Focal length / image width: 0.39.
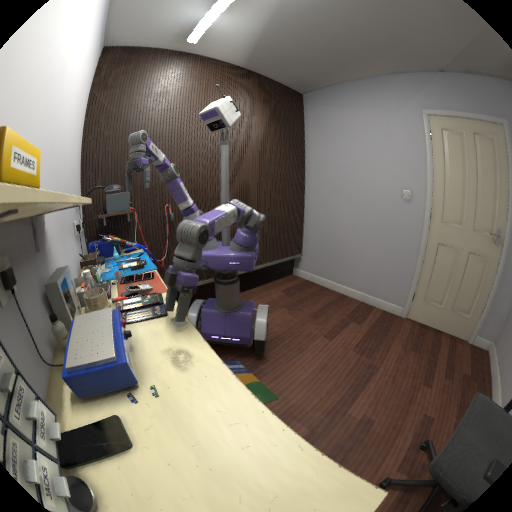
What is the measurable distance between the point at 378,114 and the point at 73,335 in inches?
98.56

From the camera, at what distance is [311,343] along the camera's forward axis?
1.410 metres

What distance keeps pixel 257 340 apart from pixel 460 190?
6.692ft

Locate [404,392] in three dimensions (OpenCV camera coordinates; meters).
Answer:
(0.955, 0.878, 0.802)

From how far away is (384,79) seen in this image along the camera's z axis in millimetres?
1121

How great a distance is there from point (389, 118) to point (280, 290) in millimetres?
2246

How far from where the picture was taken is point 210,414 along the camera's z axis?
0.851ft

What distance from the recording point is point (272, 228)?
2136mm

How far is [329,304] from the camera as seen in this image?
1958 mm

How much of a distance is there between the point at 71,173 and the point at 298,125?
232.7 cm

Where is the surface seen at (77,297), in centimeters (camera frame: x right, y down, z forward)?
(-63.6, 14.8, 49.3)

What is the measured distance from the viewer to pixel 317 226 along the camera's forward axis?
230.7 cm

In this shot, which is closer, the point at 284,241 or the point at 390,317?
the point at 390,317

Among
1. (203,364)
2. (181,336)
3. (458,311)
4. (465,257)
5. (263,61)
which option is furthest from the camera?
(263,61)

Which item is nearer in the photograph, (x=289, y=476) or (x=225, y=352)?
(x=289, y=476)

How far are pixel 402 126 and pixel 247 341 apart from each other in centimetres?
227.2

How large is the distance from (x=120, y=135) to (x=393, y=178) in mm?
2318

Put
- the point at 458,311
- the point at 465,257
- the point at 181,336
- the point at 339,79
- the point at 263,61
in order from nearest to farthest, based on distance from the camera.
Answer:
the point at 181,336, the point at 465,257, the point at 458,311, the point at 263,61, the point at 339,79

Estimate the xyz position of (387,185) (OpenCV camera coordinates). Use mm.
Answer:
(1258, -675, 1525)

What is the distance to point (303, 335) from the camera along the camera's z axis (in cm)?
151.1

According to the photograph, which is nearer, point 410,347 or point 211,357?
point 211,357

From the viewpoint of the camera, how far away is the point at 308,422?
769mm

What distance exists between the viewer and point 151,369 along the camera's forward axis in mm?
341
